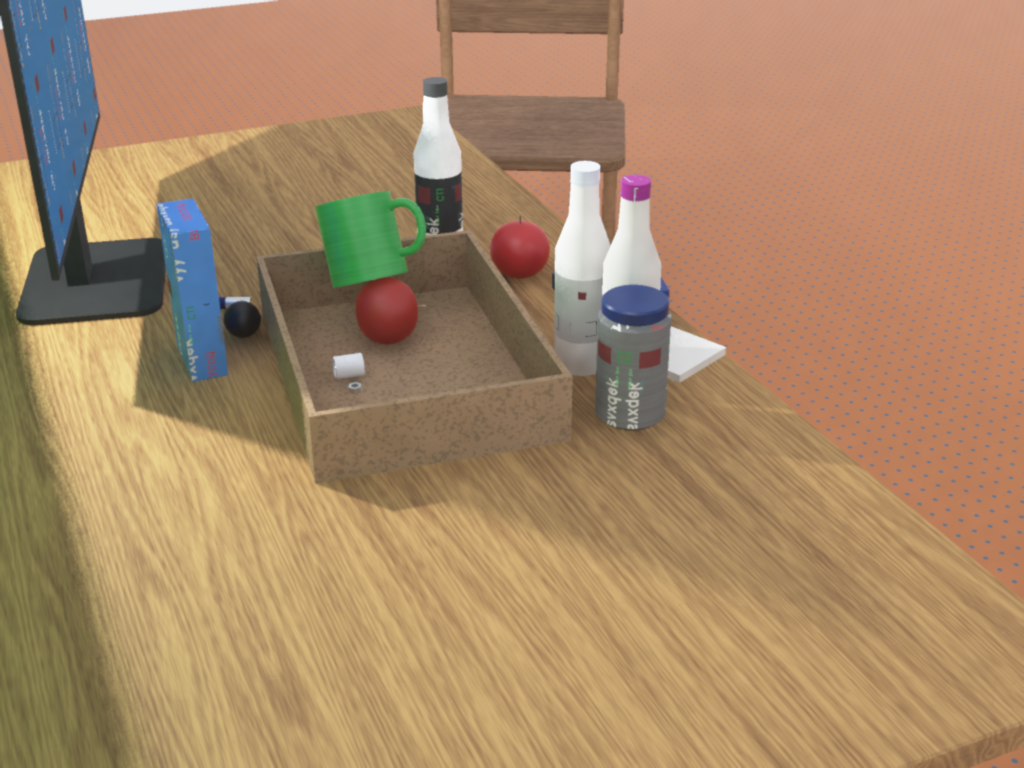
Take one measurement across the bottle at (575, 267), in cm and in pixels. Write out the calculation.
Actual size ≈ 5.0 cm
Endpoints: (555, 265), (602, 270)
Apparent size = √((602 - 555)² + (270 - 265)²) = 47 px
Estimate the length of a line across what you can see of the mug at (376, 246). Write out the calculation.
Actual size ≈ 9.3 cm
Endpoints: (365, 194), (383, 276)
Apparent size = √((383 - 365)² + (276 - 194)²) = 84 px
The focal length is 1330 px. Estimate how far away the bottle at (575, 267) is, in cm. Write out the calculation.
Distance = focal length · actual size / apparent size = 1330 · 5.0 / 47 = 141.5 cm
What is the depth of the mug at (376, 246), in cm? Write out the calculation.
Distance = focal length · actual size / apparent size = 1330 · 9.3 / 84 = 147.3 cm
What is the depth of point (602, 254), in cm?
139.4
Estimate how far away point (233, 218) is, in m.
1.848
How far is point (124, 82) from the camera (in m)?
4.733
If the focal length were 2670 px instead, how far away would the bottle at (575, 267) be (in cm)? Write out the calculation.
Distance = focal length · actual size / apparent size = 2670 · 5.0 / 47 = 284.0 cm
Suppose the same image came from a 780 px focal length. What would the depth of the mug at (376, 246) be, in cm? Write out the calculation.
Distance = focal length · actual size / apparent size = 780 · 9.3 / 84 = 86.4 cm
